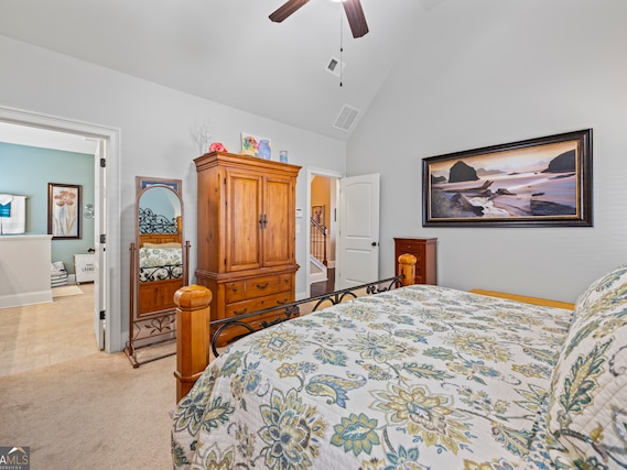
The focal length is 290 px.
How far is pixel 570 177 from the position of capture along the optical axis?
2.99 m

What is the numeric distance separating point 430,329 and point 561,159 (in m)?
2.98

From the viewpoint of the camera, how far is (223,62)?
3.09 meters

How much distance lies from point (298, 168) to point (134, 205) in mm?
1762

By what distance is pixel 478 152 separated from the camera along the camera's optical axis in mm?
3554

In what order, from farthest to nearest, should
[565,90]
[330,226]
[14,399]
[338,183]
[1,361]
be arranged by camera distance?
[330,226]
[338,183]
[565,90]
[1,361]
[14,399]

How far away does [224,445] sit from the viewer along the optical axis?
86cm

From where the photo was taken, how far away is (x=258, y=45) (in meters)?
3.10

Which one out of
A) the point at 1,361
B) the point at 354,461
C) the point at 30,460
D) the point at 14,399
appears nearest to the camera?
the point at 354,461

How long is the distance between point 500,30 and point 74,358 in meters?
5.60

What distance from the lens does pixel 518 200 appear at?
3.29 m

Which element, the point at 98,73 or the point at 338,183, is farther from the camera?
the point at 338,183

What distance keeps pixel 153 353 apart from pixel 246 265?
46.6 inches

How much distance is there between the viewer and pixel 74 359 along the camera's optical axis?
2647 millimetres

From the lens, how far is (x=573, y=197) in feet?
9.77

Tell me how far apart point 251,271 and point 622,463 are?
289cm

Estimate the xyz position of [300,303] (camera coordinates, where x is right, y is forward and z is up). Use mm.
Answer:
(-76, 1669, -389)

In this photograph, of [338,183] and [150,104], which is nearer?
[150,104]

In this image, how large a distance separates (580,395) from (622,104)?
3559mm

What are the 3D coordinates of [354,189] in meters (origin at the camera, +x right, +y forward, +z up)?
(0.66, 4.81, 0.74)

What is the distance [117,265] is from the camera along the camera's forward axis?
279cm

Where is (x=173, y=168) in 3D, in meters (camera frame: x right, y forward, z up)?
(-1.50, 3.14, 0.71)

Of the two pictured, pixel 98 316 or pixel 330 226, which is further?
pixel 330 226
